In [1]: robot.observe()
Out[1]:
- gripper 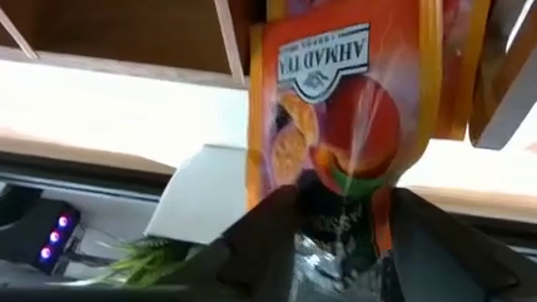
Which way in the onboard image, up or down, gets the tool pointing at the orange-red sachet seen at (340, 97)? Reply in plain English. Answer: Up, in the image.
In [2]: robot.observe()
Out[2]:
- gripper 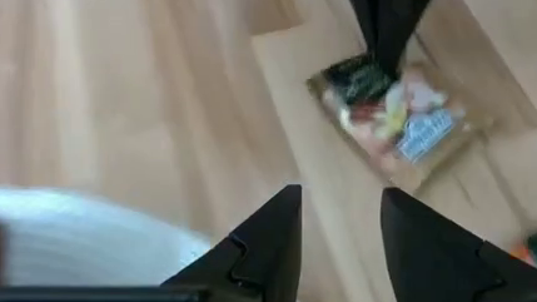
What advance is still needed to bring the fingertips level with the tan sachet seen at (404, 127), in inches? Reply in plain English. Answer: 3.9 inches.
